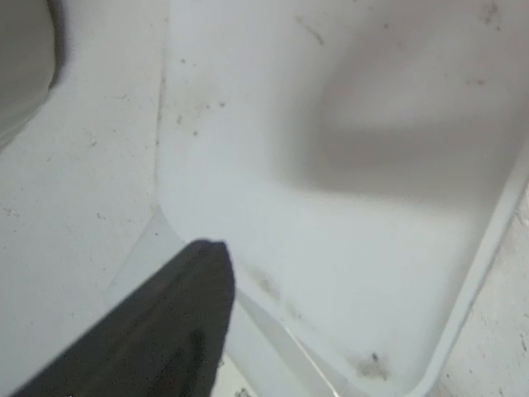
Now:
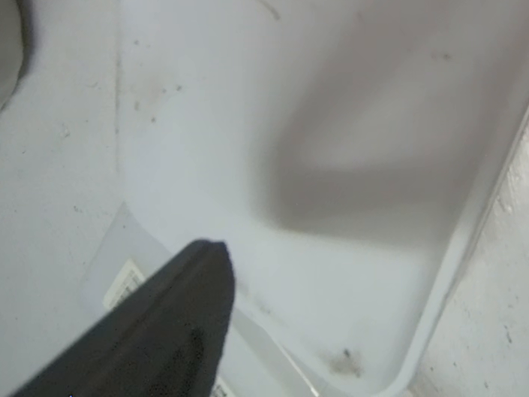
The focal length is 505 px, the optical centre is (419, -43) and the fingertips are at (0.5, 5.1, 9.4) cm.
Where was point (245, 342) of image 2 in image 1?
[273, 348]
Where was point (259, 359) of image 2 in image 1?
[285, 364]
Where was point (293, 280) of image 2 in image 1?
[321, 279]
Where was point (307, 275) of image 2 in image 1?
[335, 271]
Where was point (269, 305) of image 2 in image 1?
[298, 309]
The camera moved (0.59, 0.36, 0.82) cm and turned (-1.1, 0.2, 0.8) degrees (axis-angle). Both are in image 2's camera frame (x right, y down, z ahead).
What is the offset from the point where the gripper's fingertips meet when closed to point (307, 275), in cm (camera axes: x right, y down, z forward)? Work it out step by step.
In image 1: (335, 271)
Lens distortion: small
With the camera's turn undone = (335, 271) rotated by (1.1, -0.2, -0.8) degrees = (338, 259)
Disparity in x = 338 - 307 = 31 px
Pixels from centre = 338 - 419 = -81 px
Depth = (focal length · move right - pixels from centre · move ahead) / disparity = (505 · 0.59 - (-81) · 0.82) / 31 = (297.95 - (-66.42)) / 31 = 364.37 / 31 = 11.8 cm
Right of the camera ≈ -2.6 cm
Down from the camera ≈ 7.0 cm
From the fingertips = (right, down, depth) - fingertips = (-2.6, 7.0, 11.8) - (0.5, 5.1, 9.4) = (-3.1, 1.9, 2.4) cm
Between the fingers? no
